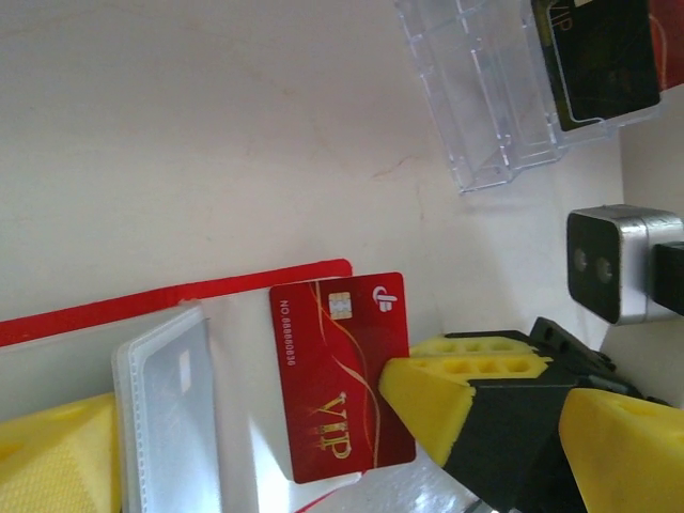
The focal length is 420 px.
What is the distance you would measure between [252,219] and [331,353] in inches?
2.46

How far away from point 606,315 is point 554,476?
6.3cm

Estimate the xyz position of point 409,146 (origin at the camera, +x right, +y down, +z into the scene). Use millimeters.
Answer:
(38, -62, 240)

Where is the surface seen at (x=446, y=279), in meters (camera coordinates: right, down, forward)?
(0.065, 0.015, 0.262)

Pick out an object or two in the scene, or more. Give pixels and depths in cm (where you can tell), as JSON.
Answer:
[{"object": "clear sleeves", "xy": [171, 417]}, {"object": "dark card", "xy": [599, 53], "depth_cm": 24.5}]

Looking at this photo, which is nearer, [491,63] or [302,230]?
[302,230]

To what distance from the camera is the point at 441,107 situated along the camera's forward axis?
0.860 feet

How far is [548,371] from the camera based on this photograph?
159 mm

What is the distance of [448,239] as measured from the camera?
0.27 meters

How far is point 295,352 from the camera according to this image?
0.543 feet

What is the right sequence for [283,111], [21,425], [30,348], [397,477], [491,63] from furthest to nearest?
[491,63]
[397,477]
[283,111]
[30,348]
[21,425]

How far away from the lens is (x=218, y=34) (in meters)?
0.16

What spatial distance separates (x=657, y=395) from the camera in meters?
0.15

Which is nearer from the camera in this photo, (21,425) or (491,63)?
(21,425)

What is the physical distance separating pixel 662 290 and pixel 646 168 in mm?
565

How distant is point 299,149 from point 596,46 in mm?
193

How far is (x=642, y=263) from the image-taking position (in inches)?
5.73

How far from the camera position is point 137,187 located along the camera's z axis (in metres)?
0.14
